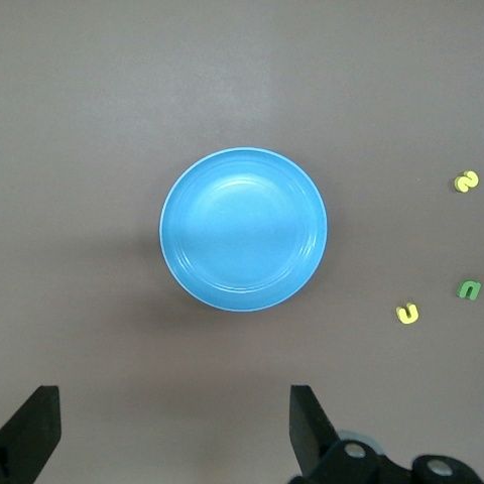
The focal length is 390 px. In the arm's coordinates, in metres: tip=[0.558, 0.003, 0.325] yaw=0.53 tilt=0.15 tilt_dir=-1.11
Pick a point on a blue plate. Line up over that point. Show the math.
Blue plate: at (243, 224)
Where the gripper would land: (194, 234)
Gap right in the picture ≈ 0.059 m
Gap up in the picture ≈ 0.010 m
Picture right, in the arm's axes = (cos(yaw), sin(yaw)) = (cos(0.53), sin(0.53)) = (0.863, 0.506)
Picture up, in the arm's axes = (-sin(yaw), cos(yaw)) = (-0.506, 0.863)
Move = gap right × picture right + gap up × picture up = 0.059 × (0.863, 0.506) + 0.010 × (-0.506, 0.863) = (0.046, 0.038) m
Target = tip + move = (0.558, 0.003) + (0.046, 0.038) = (0.604, 0.041) m
Length of the move = √(0.046² + 0.038²) = 0.060 m
Already lined up (within 0.02 m)? 0.060 ≥ 0.02, so no
